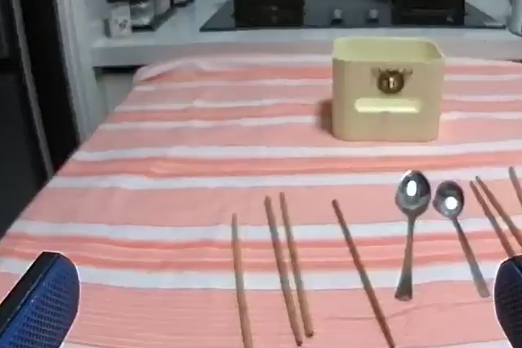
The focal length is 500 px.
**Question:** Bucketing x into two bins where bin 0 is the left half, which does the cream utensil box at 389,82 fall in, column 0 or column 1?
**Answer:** column 1

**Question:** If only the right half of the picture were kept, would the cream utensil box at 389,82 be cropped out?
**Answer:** no

